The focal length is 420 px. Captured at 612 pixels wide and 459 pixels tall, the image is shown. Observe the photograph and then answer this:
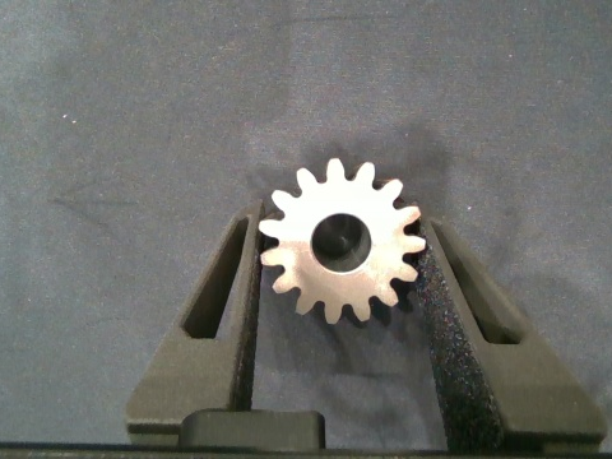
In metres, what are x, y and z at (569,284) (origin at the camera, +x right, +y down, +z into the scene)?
(0.084, 0.018, 0.131)

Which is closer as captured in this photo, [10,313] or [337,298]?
[337,298]

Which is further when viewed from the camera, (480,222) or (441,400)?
(480,222)

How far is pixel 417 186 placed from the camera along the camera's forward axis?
12.7cm

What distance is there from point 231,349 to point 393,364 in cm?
7.7

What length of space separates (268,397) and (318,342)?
2.5 cm

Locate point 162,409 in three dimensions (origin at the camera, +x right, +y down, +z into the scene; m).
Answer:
(-0.023, 0.029, 0.065)

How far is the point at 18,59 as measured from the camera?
12.4 cm

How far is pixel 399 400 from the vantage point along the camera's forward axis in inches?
5.34

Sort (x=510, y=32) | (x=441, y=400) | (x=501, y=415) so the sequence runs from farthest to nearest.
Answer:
(x=510, y=32) > (x=441, y=400) > (x=501, y=415)

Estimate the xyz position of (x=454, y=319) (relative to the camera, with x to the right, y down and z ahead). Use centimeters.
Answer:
(3.0, 1.8, 8.5)

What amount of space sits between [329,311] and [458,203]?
0.05 metres

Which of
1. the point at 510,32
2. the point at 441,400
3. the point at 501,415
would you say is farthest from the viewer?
the point at 510,32

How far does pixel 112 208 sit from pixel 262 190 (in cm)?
4.8

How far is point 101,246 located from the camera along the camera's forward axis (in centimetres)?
13.1

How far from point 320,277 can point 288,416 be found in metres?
0.05

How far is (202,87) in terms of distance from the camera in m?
0.12

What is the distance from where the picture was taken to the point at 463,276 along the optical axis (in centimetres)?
9.9

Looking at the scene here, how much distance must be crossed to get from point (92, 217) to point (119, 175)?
0.053ft

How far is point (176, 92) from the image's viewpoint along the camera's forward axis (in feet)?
0.41

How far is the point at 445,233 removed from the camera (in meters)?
0.11

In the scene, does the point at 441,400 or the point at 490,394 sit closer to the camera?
the point at 490,394

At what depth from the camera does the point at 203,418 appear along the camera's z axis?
0.06 metres
